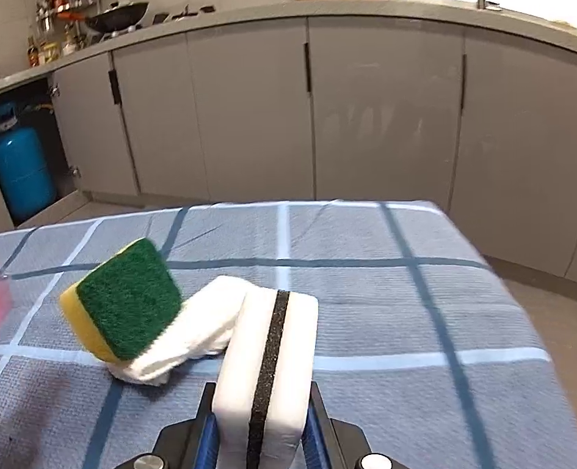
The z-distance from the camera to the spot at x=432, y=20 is 80.9 cm.
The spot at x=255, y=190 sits 132.2 cm from the camera.
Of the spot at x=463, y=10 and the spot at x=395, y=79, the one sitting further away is the spot at x=395, y=79.
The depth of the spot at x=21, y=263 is 33.8 cm.
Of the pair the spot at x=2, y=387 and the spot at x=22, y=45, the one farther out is the spot at x=22, y=45.
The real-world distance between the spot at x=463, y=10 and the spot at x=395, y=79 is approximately 28.4 cm.
